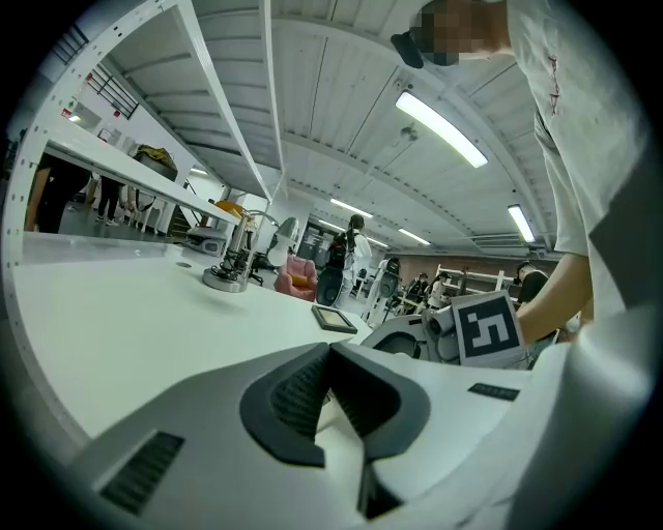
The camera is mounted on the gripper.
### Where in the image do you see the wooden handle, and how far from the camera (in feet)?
There isn't a wooden handle in this view.

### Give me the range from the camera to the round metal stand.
1.4 ft

